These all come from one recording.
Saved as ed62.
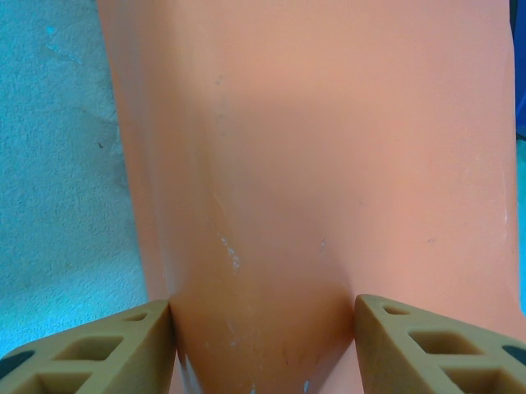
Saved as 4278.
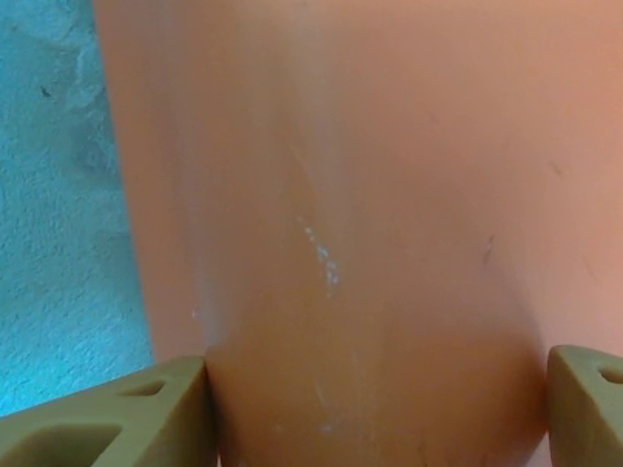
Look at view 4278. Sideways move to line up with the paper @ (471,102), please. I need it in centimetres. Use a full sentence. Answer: To be in line with the paper @ (471,102), the fingertips should slide 1.4cm to the right.
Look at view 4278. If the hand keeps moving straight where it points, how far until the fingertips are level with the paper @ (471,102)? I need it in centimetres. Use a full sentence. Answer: The fingertips would draw even with the paper @ (471,102) after a forward move of 1.5cm.
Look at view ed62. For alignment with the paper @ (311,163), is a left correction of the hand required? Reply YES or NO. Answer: NO.
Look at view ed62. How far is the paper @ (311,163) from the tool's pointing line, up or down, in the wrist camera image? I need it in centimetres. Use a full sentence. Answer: Aligning the fingers with the paper @ (311,163), as seen in the wrist camera, takes a vertical move of 4.5cm up.
